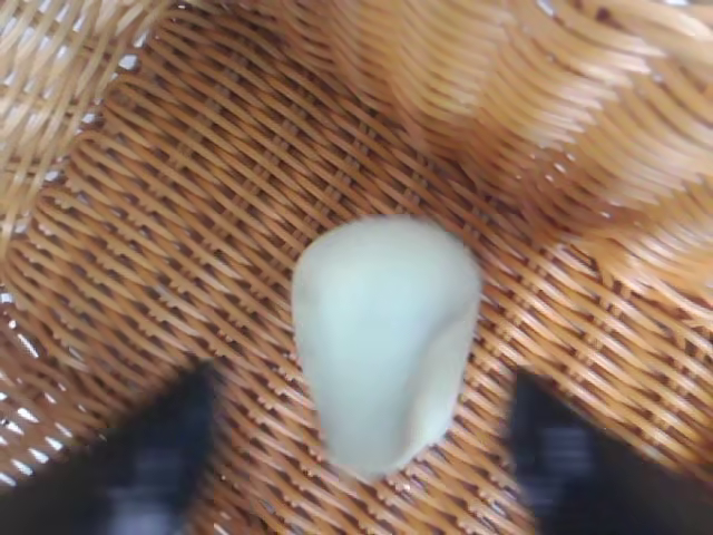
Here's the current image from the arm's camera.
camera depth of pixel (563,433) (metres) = 0.10
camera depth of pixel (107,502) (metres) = 0.08
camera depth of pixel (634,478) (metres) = 0.08
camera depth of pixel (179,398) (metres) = 0.10
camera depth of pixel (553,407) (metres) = 0.10
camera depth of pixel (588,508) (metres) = 0.09
